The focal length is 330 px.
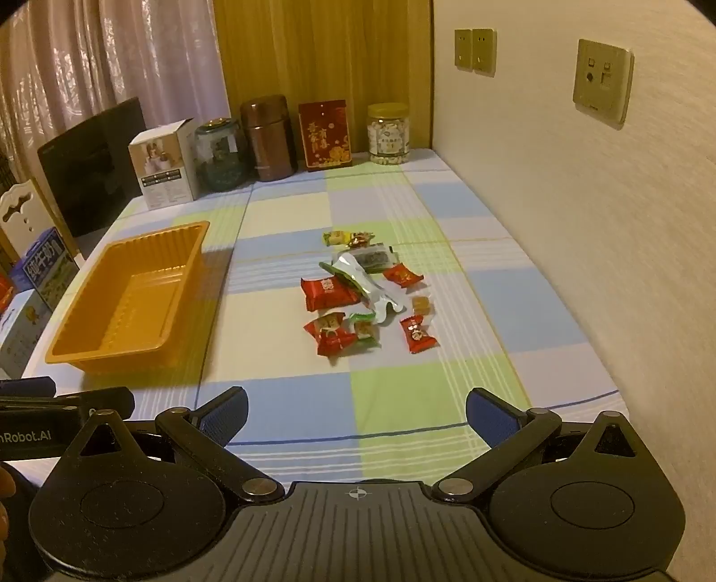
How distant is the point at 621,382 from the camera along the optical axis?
0.947 ft

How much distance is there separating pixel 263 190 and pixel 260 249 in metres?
0.24

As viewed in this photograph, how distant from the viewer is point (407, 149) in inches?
28.71

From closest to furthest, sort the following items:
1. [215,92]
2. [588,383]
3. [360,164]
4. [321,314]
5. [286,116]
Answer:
1. [588,383]
2. [321,314]
3. [286,116]
4. [360,164]
5. [215,92]

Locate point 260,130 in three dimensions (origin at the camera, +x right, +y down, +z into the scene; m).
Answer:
(-0.213, -0.398, 0.643)

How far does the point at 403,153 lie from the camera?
2.383 ft

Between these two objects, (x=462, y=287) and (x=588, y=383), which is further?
(x=462, y=287)

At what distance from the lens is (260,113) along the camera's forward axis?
618mm

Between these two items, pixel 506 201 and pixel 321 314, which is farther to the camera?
pixel 506 201

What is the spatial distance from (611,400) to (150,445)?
0.40 m

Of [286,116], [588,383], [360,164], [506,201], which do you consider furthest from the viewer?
[360,164]

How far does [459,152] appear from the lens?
2.151 feet

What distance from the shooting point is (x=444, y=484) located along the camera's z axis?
0.180 feet

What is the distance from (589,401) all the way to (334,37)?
0.84m

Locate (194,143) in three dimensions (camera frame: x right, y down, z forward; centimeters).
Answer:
(-37.8, -38.9, 64.4)

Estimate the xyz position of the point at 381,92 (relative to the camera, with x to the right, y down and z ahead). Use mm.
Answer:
(59, -536, 698)

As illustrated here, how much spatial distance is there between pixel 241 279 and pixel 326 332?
7.85 inches

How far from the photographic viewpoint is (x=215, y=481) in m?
0.06

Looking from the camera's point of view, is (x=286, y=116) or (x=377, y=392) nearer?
(x=377, y=392)

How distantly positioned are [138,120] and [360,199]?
91.6cm

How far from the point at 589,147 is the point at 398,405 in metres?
0.36

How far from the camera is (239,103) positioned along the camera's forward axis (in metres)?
0.67

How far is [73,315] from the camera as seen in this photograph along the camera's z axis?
354mm
